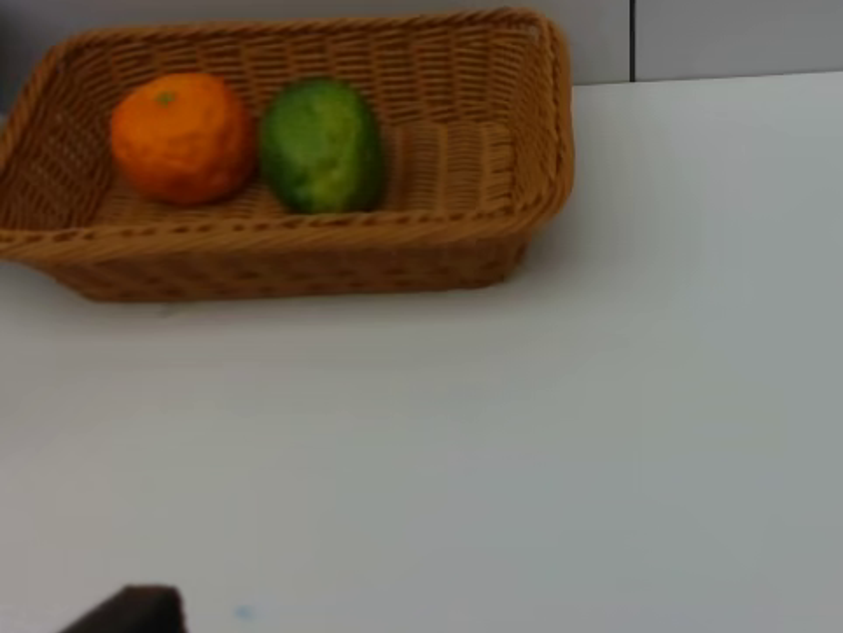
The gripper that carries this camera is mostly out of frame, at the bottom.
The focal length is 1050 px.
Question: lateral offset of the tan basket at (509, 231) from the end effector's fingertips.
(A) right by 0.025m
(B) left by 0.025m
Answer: (B)

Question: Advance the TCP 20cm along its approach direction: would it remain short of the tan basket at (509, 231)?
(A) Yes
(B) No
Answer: (A)

